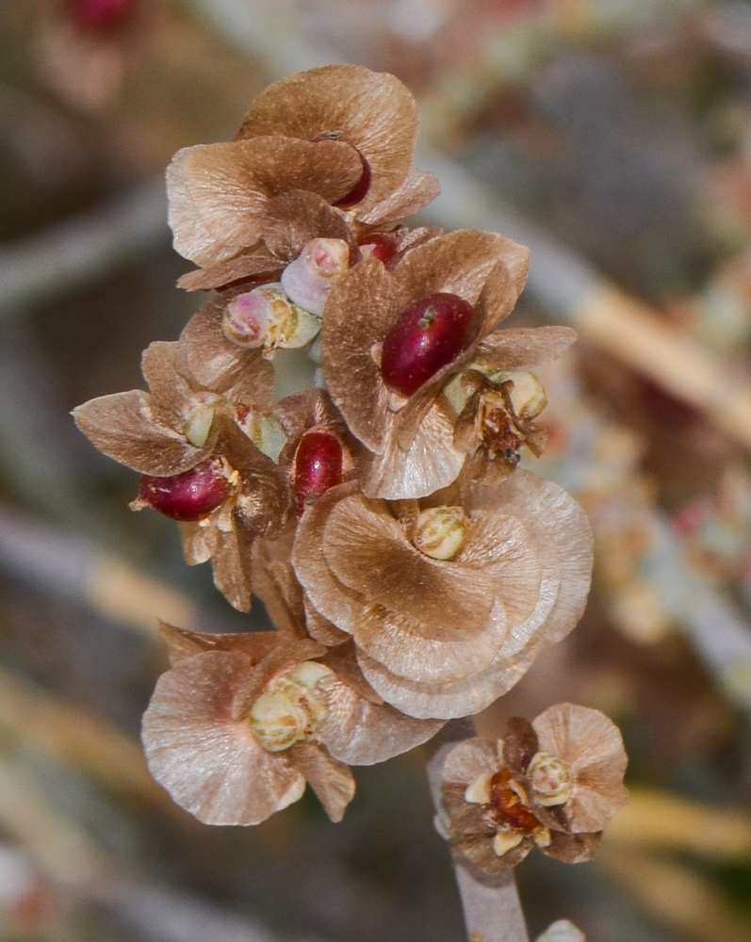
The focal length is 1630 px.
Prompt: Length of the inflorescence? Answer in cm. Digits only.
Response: 2.0

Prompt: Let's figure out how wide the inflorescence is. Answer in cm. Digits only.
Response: 1.0

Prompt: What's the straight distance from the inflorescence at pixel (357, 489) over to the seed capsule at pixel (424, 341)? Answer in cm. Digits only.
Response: 0.4

